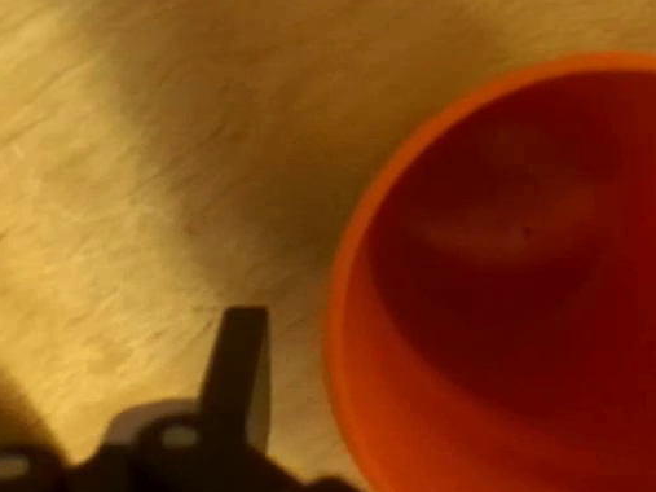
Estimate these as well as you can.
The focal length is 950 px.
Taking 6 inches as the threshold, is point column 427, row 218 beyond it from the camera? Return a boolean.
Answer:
true
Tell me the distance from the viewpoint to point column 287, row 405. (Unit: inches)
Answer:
9.0
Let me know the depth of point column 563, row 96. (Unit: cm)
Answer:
19.6
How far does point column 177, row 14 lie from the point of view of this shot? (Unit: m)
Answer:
0.208
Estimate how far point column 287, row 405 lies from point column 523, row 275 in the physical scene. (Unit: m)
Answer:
0.064
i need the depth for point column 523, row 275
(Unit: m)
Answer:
0.213
